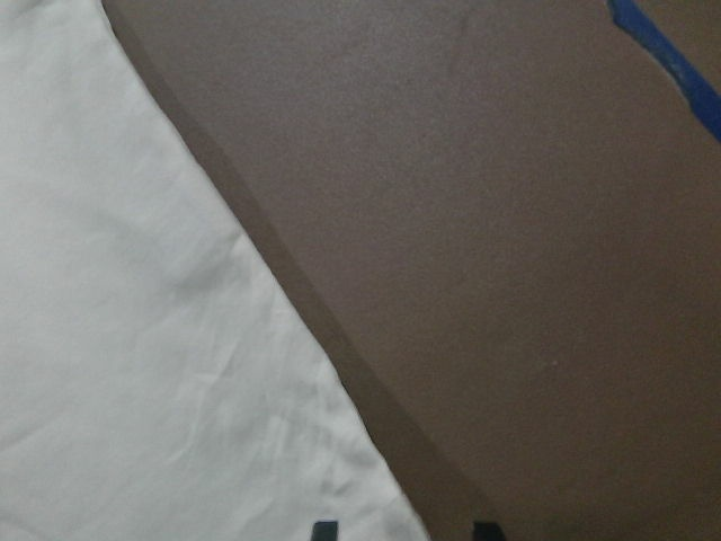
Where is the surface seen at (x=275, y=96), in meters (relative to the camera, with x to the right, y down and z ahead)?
(-0.034, -0.067, 0.202)

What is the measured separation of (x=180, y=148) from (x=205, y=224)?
3.5 centimetres

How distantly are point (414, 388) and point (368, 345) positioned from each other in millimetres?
21

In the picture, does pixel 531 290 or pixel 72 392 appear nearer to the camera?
pixel 531 290

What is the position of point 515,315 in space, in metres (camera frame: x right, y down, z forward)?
(0.050, 0.015, 0.169)

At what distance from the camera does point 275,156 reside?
19.7 cm

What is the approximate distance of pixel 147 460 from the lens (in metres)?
0.18

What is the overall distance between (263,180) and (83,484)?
128 mm

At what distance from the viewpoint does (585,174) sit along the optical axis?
6.80 inches

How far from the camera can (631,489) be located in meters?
0.15

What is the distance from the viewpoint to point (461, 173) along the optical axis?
7.14 inches

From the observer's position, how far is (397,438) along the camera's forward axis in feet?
0.56

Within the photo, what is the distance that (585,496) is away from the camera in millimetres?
155

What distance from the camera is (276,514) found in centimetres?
17.2

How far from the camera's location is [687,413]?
15.4 centimetres

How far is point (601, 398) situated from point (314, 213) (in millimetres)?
112

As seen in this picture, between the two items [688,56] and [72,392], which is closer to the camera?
[688,56]

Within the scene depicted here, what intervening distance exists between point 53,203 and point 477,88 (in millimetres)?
172

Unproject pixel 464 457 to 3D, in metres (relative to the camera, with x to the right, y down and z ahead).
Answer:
(0.032, 0.059, 0.164)

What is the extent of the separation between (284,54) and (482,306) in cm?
12.4
